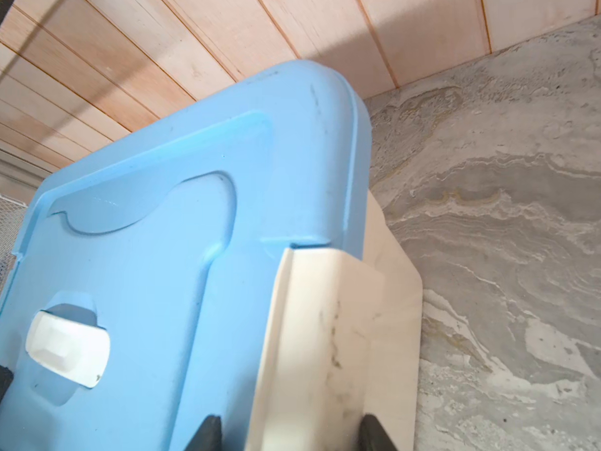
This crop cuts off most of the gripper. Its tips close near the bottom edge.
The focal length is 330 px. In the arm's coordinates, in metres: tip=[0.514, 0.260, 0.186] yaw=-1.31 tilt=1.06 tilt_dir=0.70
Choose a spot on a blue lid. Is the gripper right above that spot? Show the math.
Blue lid: pixel (146, 261)
Going straight down, the gripper lands at: (440, 420)
Gap right in the picture ≈ -0.071 m
Gap up in the picture ≈ 0.064 m
Picture right, in the arm's axes = (cos(yaw), sin(yaw)) = (cos(-1.31), sin(-1.31)) = (0.258, -0.966)
Picture up, in the arm's axes = (-sin(yaw), cos(yaw)) = (0.966, 0.258)
Move = gap right * picture right + gap up * picture up = -0.071 * (0.258, -0.966) + 0.064 * (0.966, 0.258) = (0.044, 0.085) m
Goal = tip + move = (0.514, 0.260) + (0.044, 0.085) = (0.558, 0.345) m
Length of the move = sqrt(0.044^2 + 0.085^2) = 0.096 m
Lined up (within 0.02 m)? 0.096 >= 0.02, so no
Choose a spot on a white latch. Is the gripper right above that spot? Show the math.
White latch: pixel (315, 344)
Going straight down, the gripper lands at: (440, 420)
Gap right in the picture ≈ 0.021 m, after correcting for the viewing angle (in raw pixels, the point is left of the landing spot)
Gap up in the picture ≈ 0.018 m
Picture right, in the arm's axes = (cos(yaw), sin(yaw)) = (cos(-1.31), sin(-1.31)) = (0.258, -0.966)
Picture up, in the arm's axes = (-sin(yaw), cos(yaw)) = (0.966, 0.258)
Move = gap right * picture right + gap up * picture up = 0.021 * (0.258, -0.966) + 0.018 * (0.966, 0.258) = (0.023, -0.016) m
Goal = tip + move = (0.514, 0.260) + (0.023, -0.016) = (0.537, 0.244) m
Length of the move = sqrt(0.023^2 + (-0.016)^2) = 0.028 m
Lined up (within 0.02 m)? 0.028 >= 0.02, so no
